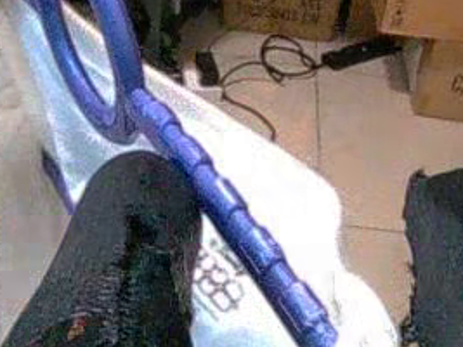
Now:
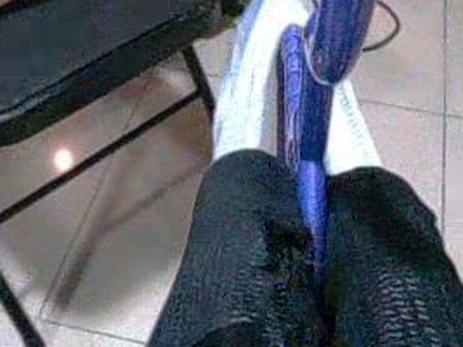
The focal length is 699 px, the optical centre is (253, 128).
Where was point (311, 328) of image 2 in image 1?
on the gripper
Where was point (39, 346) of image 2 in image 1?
out of view
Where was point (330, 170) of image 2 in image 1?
moved
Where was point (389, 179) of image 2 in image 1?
on the gripper
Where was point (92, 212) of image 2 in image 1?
out of view
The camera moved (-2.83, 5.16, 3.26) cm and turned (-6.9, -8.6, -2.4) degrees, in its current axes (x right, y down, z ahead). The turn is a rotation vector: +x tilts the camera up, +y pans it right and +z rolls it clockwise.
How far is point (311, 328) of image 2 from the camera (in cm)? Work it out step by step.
Same point in image 1: it moves with the camera, so can't triangulate
Depth by eye ≈ 6.3 cm
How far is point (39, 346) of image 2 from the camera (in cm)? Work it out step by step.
Same point in image 1: out of view, so can't triangulate
Depth by eye ≈ 93.9 cm
